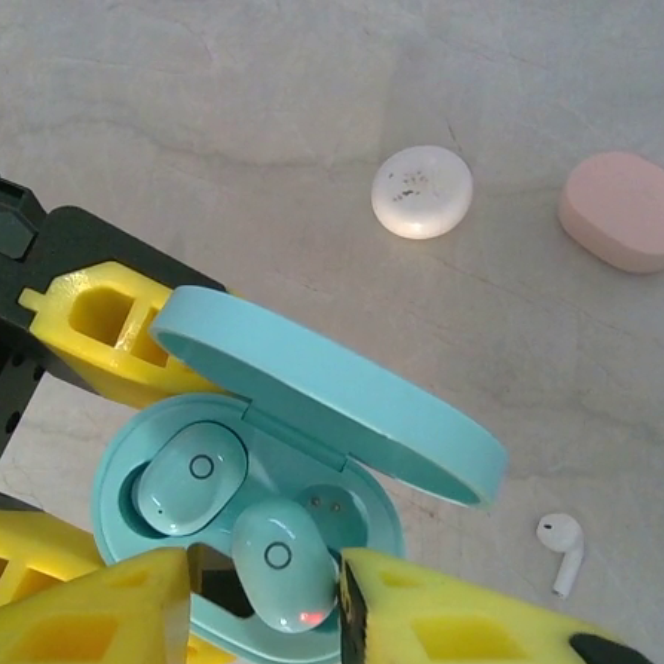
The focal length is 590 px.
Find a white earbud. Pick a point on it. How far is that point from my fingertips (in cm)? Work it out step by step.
Where the fingertips would meet: at (262, 578), depth ~ 9.3 cm
White earbud: at (560, 542), depth ~ 23.6 cm
Forward = object depth - fingertip depth = 23.6 - 9.3 = 14.3 cm
Right of the fingertips ~ 12.4 cm
Down from the fingertips ~ 4.0 cm
Total distance = sqrt(forward**2 + right**2 + down**2) = sqrt(14.3**2 + 12.4**2 + 4.0**2) = 19.3 cm
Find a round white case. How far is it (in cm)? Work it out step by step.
Pixel: (422, 192)
Edge pixels: (372, 192), (473, 192)
Size in the image = 473 - 372 = 101 px
Actual size ~ 4.9 cm
Depth = focal length * actual size / size in the image = 590 * 4.9 / 101 = 28.6 cm
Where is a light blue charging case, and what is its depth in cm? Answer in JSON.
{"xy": [349, 409], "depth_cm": 7.6}
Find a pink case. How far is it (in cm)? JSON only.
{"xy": [632, 211], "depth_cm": 25.3}
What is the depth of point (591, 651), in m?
0.060
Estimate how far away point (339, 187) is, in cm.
32.0
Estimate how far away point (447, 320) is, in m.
0.283
